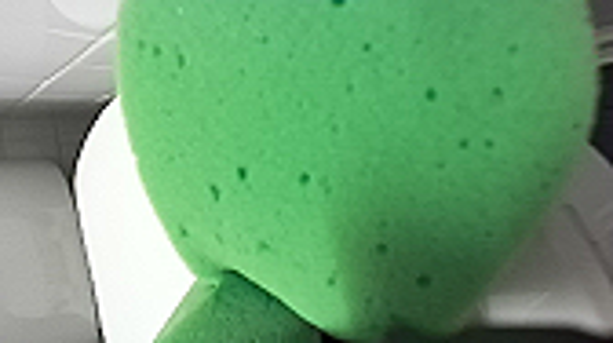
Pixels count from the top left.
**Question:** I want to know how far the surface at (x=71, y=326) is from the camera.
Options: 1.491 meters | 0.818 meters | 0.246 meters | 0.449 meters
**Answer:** 0.449 meters

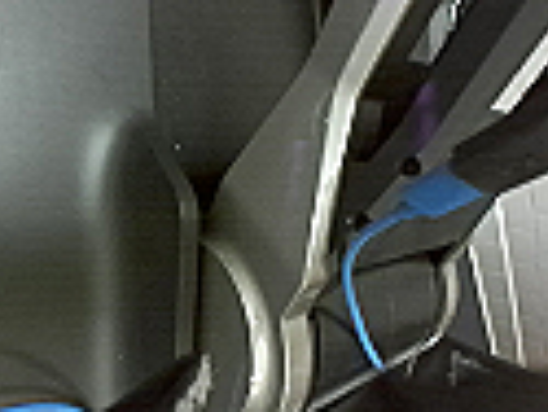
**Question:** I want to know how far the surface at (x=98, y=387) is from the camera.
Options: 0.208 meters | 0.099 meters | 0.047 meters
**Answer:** 0.208 meters

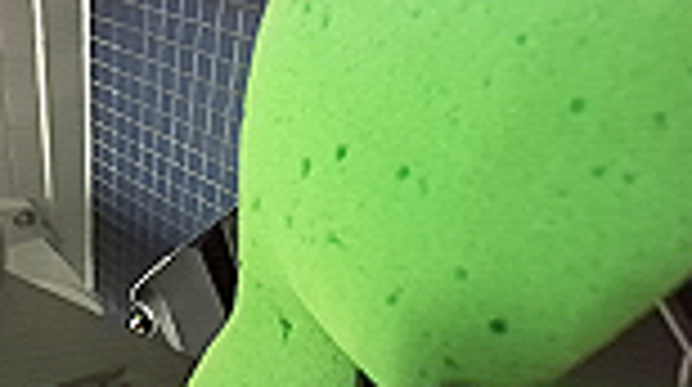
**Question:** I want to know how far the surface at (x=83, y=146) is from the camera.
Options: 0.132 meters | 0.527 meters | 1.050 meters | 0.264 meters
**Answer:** 1.050 meters

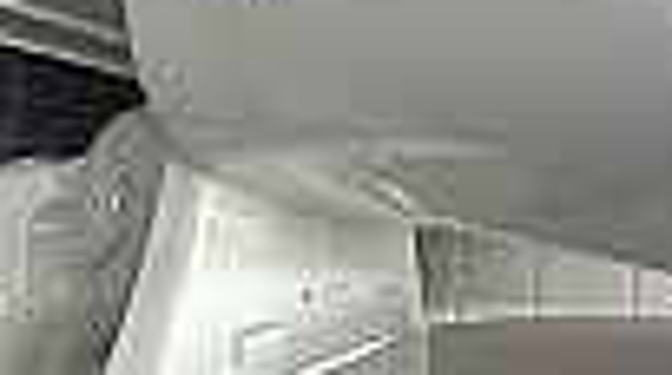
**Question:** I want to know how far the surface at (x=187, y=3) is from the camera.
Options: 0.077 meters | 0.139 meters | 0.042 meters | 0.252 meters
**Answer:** 0.252 meters

